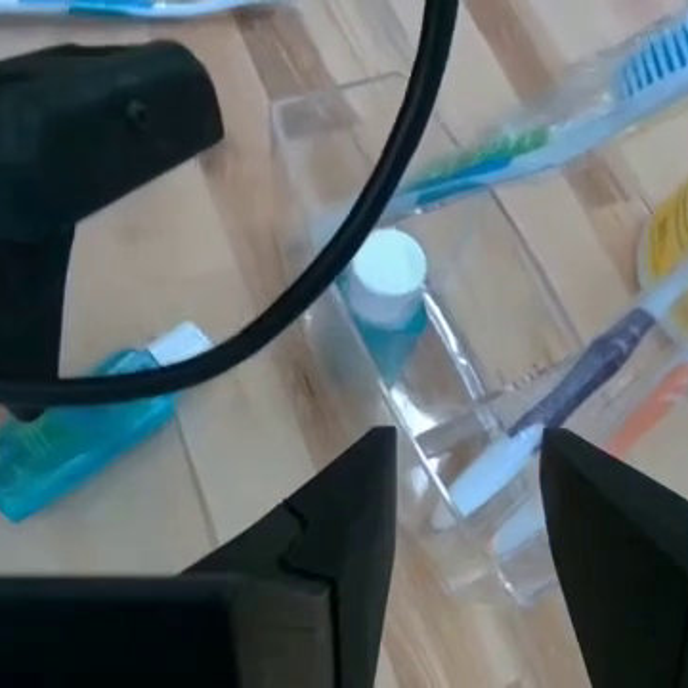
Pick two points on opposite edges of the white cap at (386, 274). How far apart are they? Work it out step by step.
Real size ≈ 3.5 cm
Edge pixels: (377, 323), (396, 229)
Size in the image = √((396 − 377)² + (323 − 229)²) = 96 px
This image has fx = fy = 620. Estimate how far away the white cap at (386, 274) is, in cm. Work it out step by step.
Depth = focal length × real size / size in the image = 620 × 3.5 / 96 = 22.6 cm
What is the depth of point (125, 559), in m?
0.227
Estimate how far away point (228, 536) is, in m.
0.236
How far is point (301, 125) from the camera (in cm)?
30.7
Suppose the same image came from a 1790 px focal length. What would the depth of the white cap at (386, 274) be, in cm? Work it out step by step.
Depth = focal length × real size / size in the image = 1790 × 3.5 / 96 = 65.3 cm
